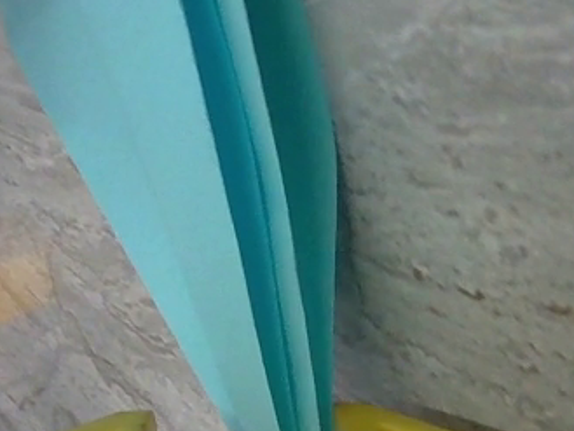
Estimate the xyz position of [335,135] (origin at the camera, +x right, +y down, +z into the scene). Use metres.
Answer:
(0.007, -0.011, 0.094)

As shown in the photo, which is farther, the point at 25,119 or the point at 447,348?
the point at 25,119

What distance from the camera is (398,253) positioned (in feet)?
0.31

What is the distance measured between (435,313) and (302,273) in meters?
0.02

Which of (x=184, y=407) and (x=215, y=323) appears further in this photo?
(x=184, y=407)

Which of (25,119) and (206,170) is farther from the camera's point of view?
(25,119)

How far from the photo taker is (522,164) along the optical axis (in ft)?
0.25

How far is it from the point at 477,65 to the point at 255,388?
0.168ft

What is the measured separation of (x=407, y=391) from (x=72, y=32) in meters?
0.09

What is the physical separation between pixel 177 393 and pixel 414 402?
70mm

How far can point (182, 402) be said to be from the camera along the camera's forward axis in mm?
154

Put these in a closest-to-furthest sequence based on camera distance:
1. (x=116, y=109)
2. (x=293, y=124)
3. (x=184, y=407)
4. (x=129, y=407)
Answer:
(x=293, y=124), (x=116, y=109), (x=184, y=407), (x=129, y=407)

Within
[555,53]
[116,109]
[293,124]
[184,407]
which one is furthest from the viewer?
[184,407]

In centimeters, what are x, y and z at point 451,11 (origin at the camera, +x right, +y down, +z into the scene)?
(1.8, -2.3, 7.6)

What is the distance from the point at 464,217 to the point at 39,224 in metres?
0.13

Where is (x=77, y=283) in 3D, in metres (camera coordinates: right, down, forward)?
(-0.054, 0.018, 0.174)

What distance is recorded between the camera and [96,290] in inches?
6.55

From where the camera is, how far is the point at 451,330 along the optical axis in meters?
0.09

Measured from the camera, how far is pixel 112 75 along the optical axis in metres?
0.11

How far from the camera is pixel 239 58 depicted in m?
0.09

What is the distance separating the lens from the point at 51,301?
19.1 cm

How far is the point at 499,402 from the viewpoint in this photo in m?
0.09
